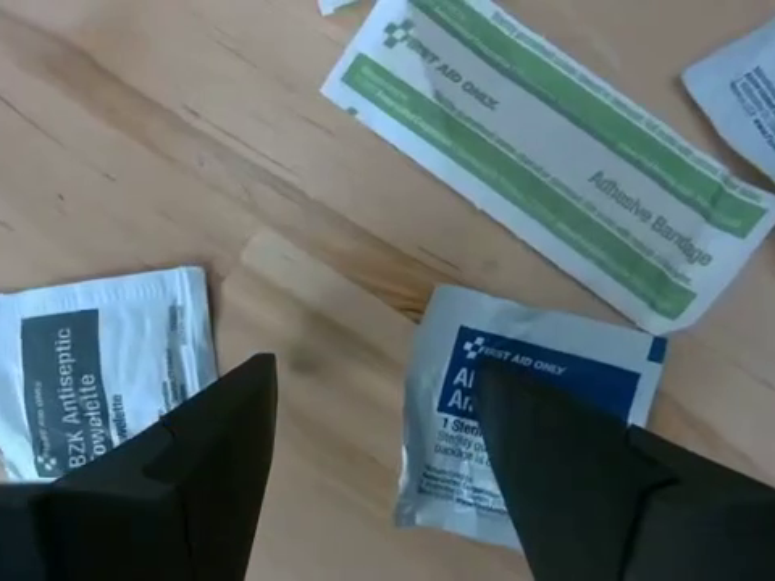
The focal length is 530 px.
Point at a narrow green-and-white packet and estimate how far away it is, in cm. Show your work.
Position in the image: (577, 170)
Endpoints: (362, 28), (734, 276)
Size in the image = √((734 − 362)² + (276 − 28)²) = 447 px
Real size ≈ 8.8 cm
Distance from the camera = focal length × real size / size in the image = 530 × 8.8 / 447 = 10.4 cm
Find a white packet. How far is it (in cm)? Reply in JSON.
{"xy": [97, 344], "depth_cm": 11.6}
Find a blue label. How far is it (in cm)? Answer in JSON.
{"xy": [599, 381], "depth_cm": 10.3}
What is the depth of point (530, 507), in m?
0.085
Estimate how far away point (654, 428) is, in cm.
10.4
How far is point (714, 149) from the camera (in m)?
0.100
